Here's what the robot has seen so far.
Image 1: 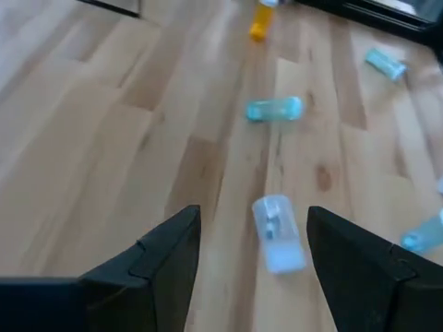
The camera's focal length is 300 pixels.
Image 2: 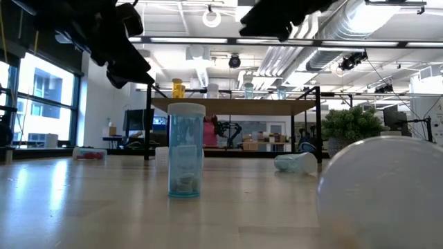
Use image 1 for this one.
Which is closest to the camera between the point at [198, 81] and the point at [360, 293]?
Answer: The point at [360, 293] is closer to the camera.
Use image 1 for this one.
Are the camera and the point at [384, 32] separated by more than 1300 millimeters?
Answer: No
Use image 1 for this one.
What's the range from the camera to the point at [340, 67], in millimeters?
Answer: Around 463 millimeters.
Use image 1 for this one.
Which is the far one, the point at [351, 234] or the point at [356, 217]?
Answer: The point at [356, 217] sits farther back.
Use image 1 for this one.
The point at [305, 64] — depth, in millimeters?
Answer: Somewhere near 443 millimeters.
